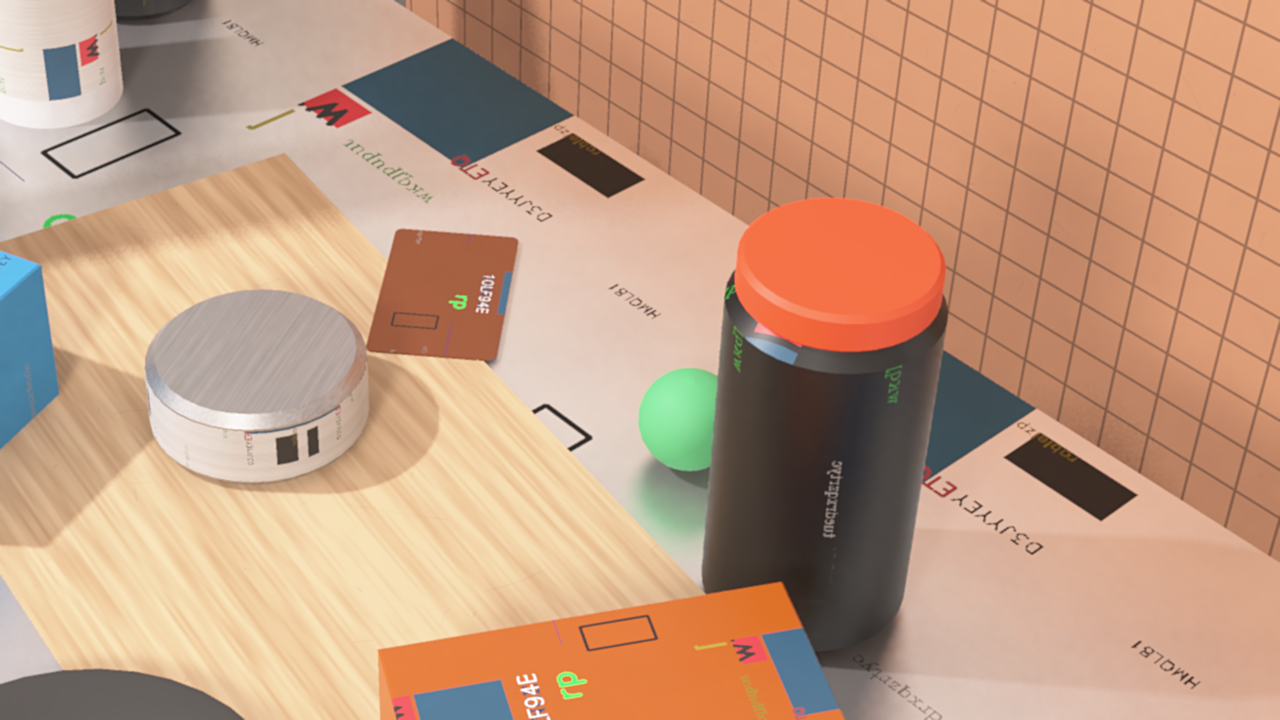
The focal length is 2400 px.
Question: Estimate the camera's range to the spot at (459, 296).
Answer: 101.1 cm

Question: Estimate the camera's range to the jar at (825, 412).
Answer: 78.2 cm

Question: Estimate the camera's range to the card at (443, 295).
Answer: 101.1 cm

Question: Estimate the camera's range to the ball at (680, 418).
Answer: 90.8 cm

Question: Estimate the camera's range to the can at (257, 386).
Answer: 90.6 cm

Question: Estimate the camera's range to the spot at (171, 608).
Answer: 86.2 cm

